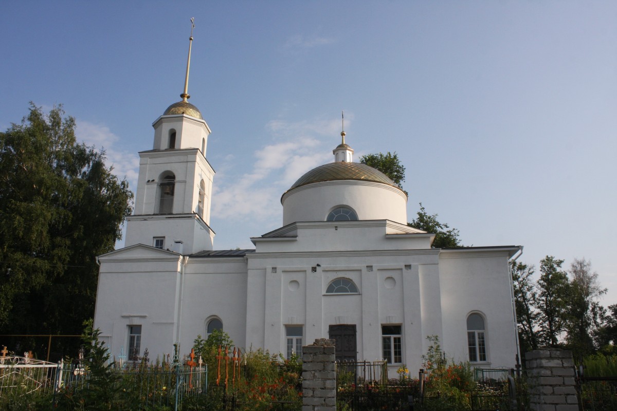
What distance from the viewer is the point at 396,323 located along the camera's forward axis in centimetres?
1767

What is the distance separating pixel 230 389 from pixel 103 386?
3379mm

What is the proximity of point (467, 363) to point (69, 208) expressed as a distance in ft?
65.3

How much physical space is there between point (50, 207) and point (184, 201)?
733 centimetres

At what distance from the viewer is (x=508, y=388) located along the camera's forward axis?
34.6 ft

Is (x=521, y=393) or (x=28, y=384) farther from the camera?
(x=28, y=384)

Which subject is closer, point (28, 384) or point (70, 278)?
point (28, 384)

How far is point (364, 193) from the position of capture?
20.7 m

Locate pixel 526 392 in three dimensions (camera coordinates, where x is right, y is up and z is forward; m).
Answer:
(4.48, -3.85, 10.57)

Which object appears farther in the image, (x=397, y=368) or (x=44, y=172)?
(x=44, y=172)

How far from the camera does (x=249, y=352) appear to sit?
54.3ft

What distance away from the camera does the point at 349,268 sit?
18438 mm

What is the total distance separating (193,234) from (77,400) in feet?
39.2

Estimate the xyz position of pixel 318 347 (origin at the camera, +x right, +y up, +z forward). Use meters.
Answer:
(0.16, -2.45, 8.87)

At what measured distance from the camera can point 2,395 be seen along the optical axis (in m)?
10.8

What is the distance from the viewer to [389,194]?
21266 mm

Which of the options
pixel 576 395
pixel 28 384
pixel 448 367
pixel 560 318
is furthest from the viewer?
pixel 560 318

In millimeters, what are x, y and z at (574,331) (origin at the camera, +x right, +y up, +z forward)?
(16032, -7574, 30922)

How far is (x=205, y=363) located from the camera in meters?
13.0

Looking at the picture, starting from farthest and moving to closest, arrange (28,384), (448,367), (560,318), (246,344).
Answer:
(560,318)
(246,344)
(448,367)
(28,384)

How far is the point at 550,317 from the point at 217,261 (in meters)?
22.0

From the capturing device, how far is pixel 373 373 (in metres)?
15.6

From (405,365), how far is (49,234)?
17.1 meters
